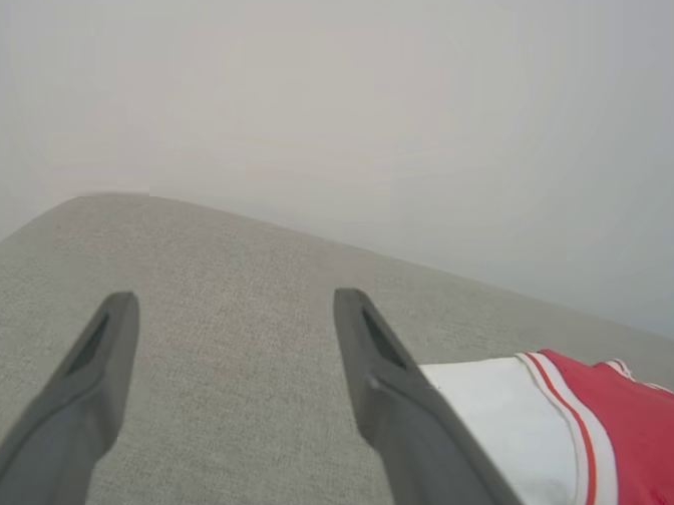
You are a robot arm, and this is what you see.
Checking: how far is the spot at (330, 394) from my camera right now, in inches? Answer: That's 11.7 in.
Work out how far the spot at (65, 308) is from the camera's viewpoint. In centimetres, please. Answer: About 30.5 cm from the camera.
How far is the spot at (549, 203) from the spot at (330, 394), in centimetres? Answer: roughly 45.7 cm
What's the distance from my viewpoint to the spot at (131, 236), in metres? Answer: It's about 0.395 m away.
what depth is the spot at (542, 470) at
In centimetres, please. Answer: Somewhere near 27.0 cm.
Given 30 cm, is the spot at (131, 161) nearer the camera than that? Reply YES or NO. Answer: NO
